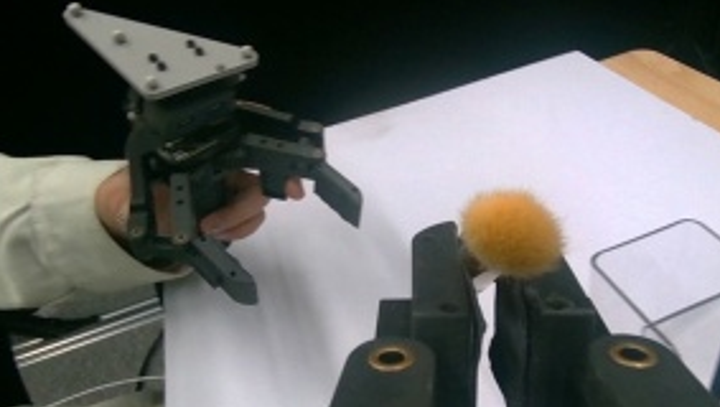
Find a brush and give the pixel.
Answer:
[510,235]

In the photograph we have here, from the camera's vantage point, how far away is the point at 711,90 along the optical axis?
1.835 ft

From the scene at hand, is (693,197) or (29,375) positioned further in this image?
(29,375)

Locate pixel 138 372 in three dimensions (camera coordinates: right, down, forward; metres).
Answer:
(-0.516, 0.402, 1.355)

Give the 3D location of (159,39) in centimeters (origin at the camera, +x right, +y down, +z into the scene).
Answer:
(-10.8, -8.9, 32.2)

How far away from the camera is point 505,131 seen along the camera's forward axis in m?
0.546

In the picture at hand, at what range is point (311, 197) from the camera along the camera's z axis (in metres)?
0.519

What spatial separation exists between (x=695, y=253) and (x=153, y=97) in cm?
28.9

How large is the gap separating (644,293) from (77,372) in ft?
4.745

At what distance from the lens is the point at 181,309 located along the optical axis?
17.13 inches

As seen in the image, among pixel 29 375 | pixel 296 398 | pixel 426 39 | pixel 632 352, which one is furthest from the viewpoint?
pixel 29 375

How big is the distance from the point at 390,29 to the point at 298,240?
682mm

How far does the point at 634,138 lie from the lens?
1.609ft

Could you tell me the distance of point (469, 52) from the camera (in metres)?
1.121

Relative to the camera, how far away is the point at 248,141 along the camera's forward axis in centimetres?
34.5

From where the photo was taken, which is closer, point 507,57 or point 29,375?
point 507,57

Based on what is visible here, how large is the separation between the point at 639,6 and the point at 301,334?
4.002 feet

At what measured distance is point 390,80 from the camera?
42.84 inches
